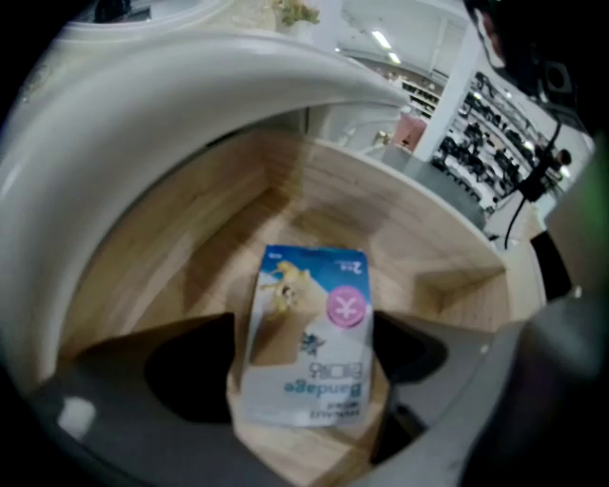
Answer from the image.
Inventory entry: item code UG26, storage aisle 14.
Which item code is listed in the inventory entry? The listed item code is UG26.
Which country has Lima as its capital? Peru
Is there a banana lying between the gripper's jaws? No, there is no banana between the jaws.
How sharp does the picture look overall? Soft and somewhat blurry
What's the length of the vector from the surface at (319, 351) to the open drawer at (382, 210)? The estimated distance from the open drawer at (382, 210) to the surface at (319, 351) is 111 millimetres.
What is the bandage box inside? The bandage box is inside an open wooden drawer.
